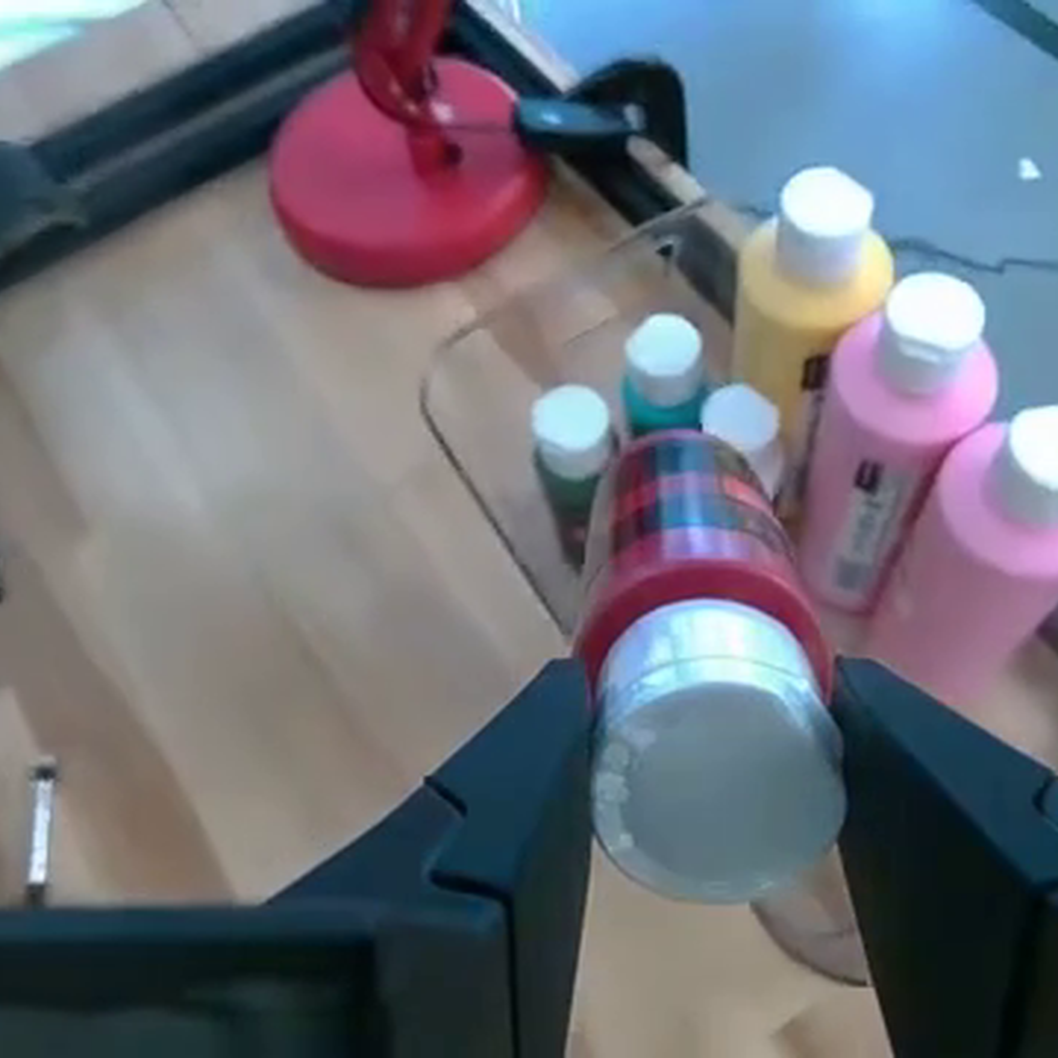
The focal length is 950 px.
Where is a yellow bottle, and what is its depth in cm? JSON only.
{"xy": [815, 260], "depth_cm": 28.6}
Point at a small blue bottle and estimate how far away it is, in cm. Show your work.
Location: (662, 377)
Edge pixels: (623, 378), (701, 369)
Apparent size = √((701 − 623)² + (378 − 369)²) = 79 px
Actual size ≈ 3.0 cm
Depth = focal length × actual size / apparent size = 950 × 3.0 / 79 = 36.1 cm
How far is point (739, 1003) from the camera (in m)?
0.336
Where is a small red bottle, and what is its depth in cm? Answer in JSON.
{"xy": [703, 650], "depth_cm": 9.5}
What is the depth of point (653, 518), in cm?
12.2
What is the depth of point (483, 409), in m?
0.455
